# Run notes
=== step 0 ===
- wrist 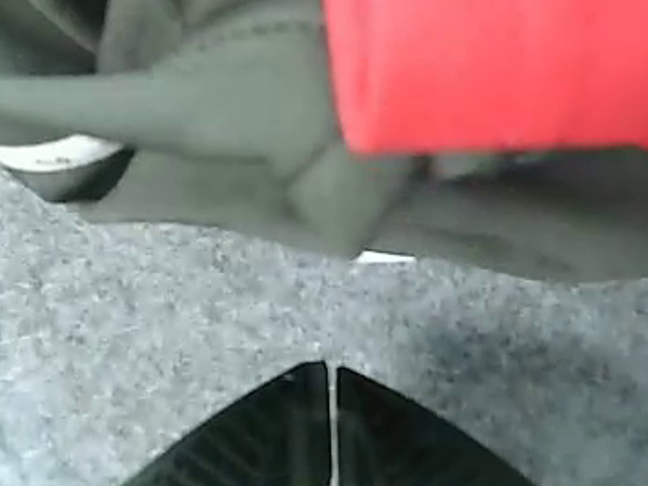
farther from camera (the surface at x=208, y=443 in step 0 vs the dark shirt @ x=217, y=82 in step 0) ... the surface at x=208, y=443 in step 0
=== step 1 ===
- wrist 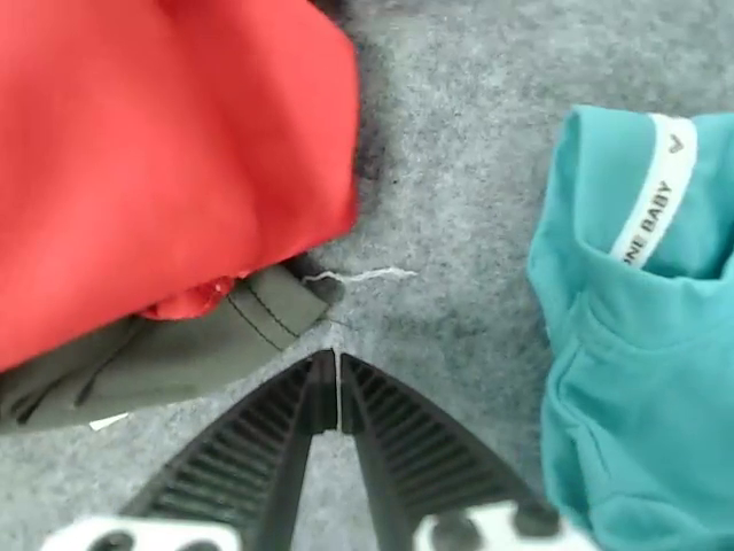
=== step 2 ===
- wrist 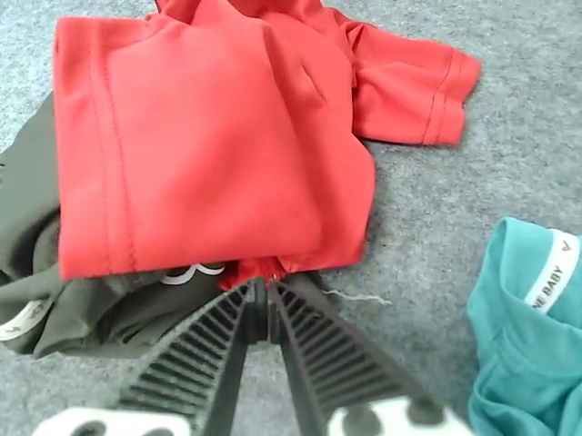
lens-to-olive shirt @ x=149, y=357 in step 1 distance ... 14.6 centimetres
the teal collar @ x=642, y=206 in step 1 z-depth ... 12.7 centimetres
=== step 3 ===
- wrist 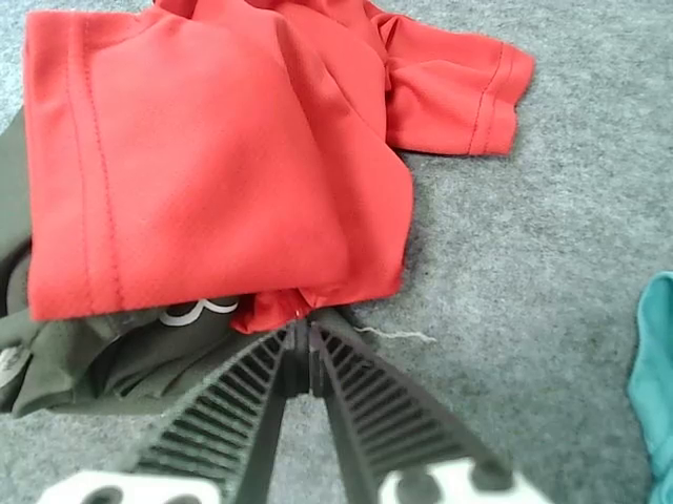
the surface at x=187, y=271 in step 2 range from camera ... 16.3 centimetres
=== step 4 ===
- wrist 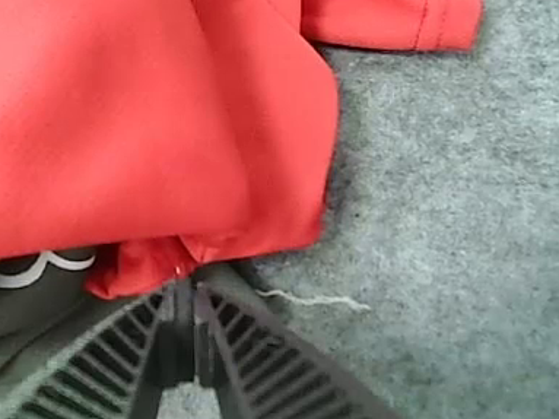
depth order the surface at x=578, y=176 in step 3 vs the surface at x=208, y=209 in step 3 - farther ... the surface at x=578, y=176 in step 3
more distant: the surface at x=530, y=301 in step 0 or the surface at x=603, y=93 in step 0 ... the surface at x=530, y=301 in step 0
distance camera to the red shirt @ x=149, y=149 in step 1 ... 9.3 centimetres
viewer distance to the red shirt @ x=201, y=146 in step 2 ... 13.1 centimetres
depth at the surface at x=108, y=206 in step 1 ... 8.8 centimetres
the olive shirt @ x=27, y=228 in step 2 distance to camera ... 13.7 centimetres
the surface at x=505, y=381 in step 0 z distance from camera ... 15.1 centimetres
